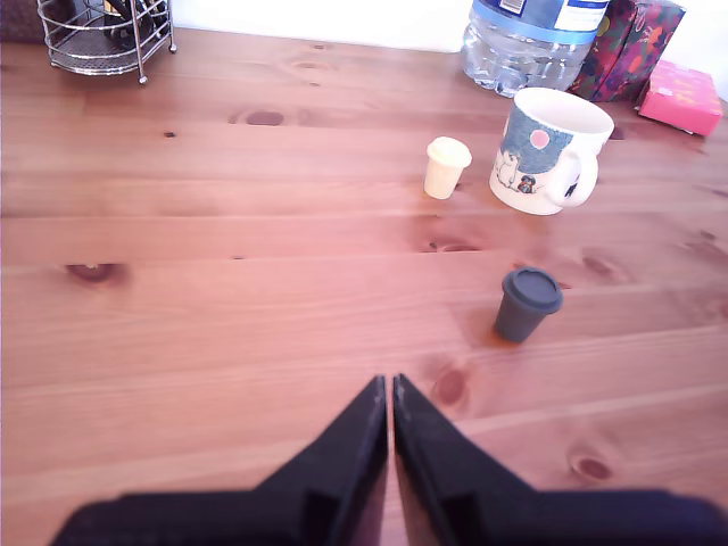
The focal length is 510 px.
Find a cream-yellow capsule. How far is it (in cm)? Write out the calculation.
Pixel: (445, 168)
Endpoints: (426, 192), (456, 141)
Size in pixels = √((456 − 426)² + (192 − 141)²) = 59 px
True size ≈ 4.6 cm
Depth = focal length × true size ÷ size in pixels = 510 × 4.6 ÷ 59 = 39.8 cm
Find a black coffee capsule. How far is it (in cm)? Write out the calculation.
Pixel: (528, 304)
Endpoints: (495, 330), (550, 275)
Size in pixels = √((550 − 495)² + (330 − 275)²) = 78 px
True size ≈ 4.8 cm
Depth = focal length × true size ÷ size in pixels = 510 × 4.8 ÷ 78 = 31.4 cm
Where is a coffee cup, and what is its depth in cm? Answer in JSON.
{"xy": [542, 151], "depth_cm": 40.8}
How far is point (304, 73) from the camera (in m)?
0.55
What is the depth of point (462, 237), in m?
0.39
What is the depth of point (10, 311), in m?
0.28
